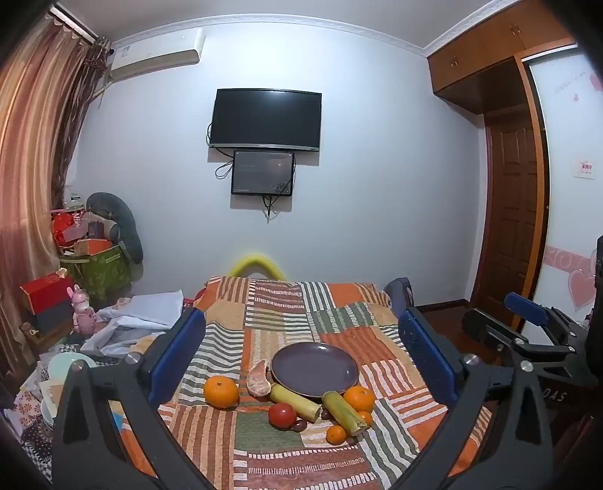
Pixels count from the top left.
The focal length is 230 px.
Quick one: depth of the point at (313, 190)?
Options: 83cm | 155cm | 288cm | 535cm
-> 155cm
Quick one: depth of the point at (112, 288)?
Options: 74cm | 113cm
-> 113cm
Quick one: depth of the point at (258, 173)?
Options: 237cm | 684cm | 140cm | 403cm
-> 140cm
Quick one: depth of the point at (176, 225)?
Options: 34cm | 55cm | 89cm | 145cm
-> 145cm
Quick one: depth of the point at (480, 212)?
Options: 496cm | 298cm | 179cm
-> 179cm
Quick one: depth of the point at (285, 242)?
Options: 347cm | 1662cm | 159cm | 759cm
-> 159cm
